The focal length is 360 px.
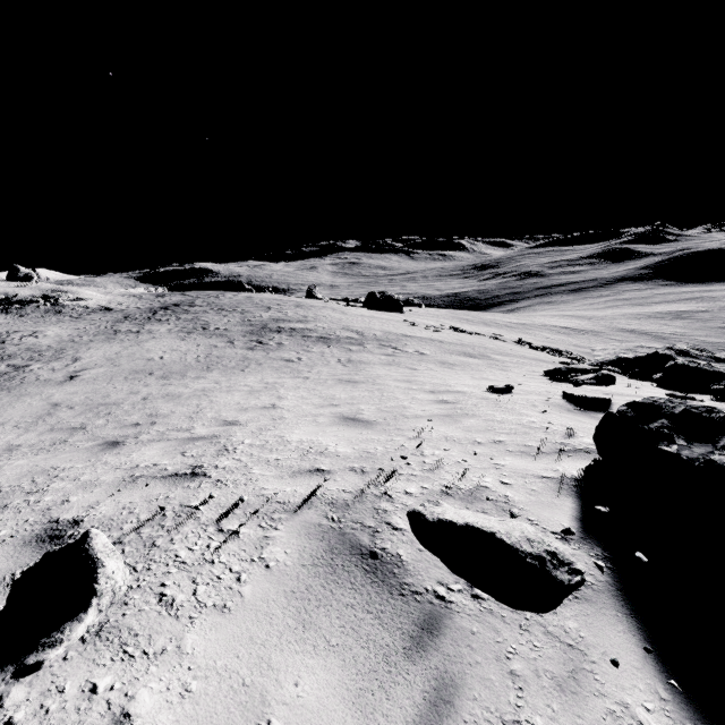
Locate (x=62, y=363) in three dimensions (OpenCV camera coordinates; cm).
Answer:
(-1425, 3, 1723)

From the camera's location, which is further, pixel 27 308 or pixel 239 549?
pixel 27 308

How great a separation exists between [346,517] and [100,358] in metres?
19.7

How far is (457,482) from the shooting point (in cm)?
310

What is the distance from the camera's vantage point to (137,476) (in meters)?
3.82

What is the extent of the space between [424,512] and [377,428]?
385 cm

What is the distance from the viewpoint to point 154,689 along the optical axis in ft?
4.57

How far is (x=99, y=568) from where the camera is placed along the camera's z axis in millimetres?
1840

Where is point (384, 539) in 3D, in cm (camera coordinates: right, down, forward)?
(15, 117, 238)

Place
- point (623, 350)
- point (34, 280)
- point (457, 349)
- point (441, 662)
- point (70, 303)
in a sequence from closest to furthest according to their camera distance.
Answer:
point (441, 662), point (457, 349), point (623, 350), point (70, 303), point (34, 280)

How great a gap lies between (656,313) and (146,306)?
86.3 metres

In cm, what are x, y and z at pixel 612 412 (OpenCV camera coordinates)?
(230, 46, 333)

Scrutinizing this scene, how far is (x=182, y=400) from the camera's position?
9.28m

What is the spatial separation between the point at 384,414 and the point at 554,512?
4064 millimetres

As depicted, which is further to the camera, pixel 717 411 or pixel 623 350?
pixel 623 350

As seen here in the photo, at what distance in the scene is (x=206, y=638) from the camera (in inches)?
64.5

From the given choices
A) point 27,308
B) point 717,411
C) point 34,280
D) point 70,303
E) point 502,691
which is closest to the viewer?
point 502,691

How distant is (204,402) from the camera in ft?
28.9

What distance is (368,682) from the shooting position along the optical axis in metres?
1.52

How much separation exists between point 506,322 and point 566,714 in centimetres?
5593

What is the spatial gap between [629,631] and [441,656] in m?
0.93

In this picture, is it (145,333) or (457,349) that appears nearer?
(457,349)

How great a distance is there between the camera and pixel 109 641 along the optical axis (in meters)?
1.57
